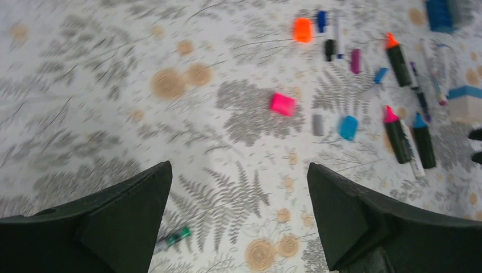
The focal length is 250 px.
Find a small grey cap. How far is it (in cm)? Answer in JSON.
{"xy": [318, 124], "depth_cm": 35.5}
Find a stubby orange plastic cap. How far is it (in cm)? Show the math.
Pixel: (303, 29)
Endpoints: (303, 17), (303, 42)
Span in pixels = 42 - 17 = 25 px
Physical span ≈ 3.7 cm
Depth = focal length * physical span / span in pixels = 250 * 3.7 / 25 = 37.0 cm
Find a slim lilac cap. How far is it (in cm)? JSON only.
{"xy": [356, 60], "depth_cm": 39.5}
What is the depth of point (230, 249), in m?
0.292
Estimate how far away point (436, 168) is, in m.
0.431
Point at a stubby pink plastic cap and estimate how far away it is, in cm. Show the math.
Pixel: (282, 104)
Endpoints: (270, 100), (294, 108)
Span in pixels = sqrt((294 - 270)^2 + (108 - 100)^2) = 25 px
Physical span ≈ 3.5 cm
Depth = focal length * physical span / span in pixels = 250 * 3.5 / 25 = 35.0 cm
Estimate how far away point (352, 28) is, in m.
0.413
